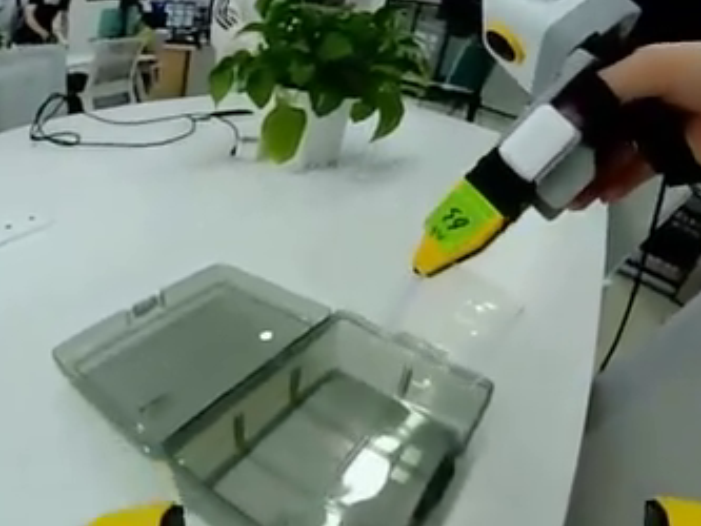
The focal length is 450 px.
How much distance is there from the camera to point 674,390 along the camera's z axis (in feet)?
0.82

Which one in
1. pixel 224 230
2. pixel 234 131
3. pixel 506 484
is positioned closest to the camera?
pixel 506 484

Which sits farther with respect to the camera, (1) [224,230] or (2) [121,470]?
(1) [224,230]

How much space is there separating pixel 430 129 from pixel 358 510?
1.31 meters

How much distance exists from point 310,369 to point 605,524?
219mm

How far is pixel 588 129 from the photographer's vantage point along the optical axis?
169mm

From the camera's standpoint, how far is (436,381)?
0.27 m

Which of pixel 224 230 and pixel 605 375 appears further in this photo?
pixel 224 230

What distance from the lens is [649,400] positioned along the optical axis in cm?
26.7

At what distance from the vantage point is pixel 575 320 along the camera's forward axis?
44.0 centimetres

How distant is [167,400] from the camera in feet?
0.73

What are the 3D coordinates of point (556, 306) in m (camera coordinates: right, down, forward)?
(0.233, 0.046, 0.462)

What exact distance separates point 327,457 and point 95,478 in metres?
0.14

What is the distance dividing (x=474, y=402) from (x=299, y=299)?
0.14 meters

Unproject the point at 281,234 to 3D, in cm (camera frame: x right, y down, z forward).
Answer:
(-7.8, -3.2, 49.2)

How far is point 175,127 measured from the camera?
0.86 meters

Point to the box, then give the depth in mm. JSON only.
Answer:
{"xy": [327, 444], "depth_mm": 248}

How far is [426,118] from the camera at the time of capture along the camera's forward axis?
1.54m
